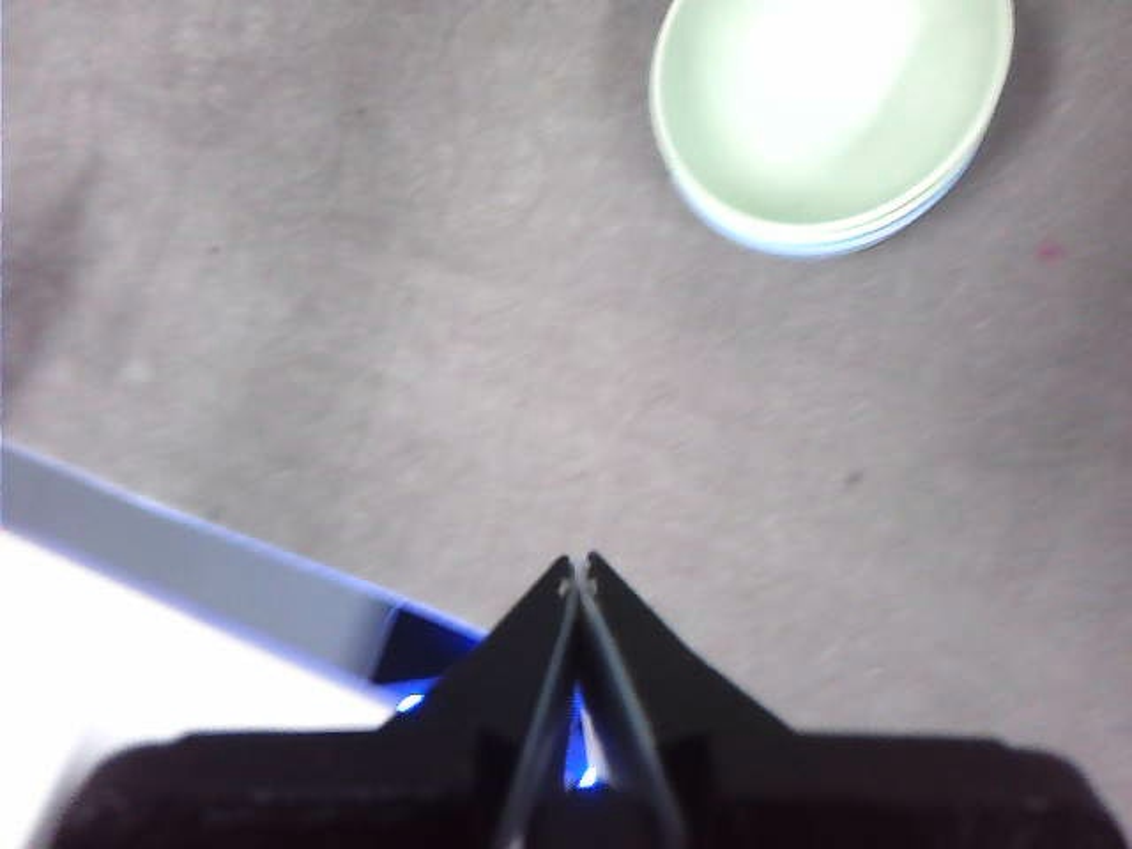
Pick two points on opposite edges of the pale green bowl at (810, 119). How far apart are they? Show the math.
Actual size ≈ 13.3 cm
Edges: (653, 124), (987, 124)
Apparent size = 987 - 653 = 334 px
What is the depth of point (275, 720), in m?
0.43
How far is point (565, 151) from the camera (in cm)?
43.7
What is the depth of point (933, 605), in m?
0.36
